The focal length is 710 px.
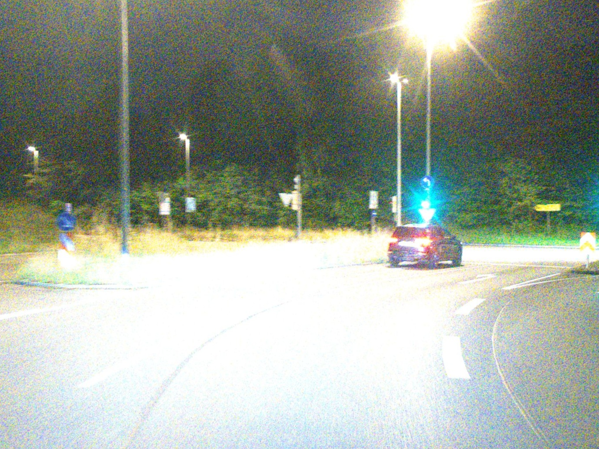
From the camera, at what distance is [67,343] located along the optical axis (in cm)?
854

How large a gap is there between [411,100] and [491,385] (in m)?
64.2

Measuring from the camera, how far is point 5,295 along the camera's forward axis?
13618mm

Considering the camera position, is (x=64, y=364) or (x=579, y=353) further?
(x=579, y=353)

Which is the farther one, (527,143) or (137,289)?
(527,143)

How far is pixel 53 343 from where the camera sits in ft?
28.6

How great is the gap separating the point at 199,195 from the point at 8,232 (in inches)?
1768

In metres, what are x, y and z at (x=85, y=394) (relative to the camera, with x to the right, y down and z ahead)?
(-1.90, 1.43, 6.18)

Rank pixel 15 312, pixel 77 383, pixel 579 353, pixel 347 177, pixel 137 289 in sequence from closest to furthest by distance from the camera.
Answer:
pixel 77 383
pixel 579 353
pixel 15 312
pixel 137 289
pixel 347 177

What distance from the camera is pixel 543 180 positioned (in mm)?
57664

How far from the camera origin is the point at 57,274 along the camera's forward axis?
1543 cm

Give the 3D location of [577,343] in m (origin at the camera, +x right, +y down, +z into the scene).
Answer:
(3.98, 1.62, 10.26)

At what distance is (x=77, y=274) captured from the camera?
1547cm

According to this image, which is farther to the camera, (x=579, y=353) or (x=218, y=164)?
(x=218, y=164)

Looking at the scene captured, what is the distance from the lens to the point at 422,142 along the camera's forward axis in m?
67.6

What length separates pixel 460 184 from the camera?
208ft

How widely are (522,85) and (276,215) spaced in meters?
26.4

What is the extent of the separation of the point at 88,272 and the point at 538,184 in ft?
154

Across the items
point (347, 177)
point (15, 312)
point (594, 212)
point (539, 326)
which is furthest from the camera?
point (347, 177)

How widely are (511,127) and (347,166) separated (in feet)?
50.5

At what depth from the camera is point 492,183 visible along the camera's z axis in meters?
62.2

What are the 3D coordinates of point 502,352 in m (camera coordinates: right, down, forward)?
(2.65, 1.60, 9.34)

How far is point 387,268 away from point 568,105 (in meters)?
41.0
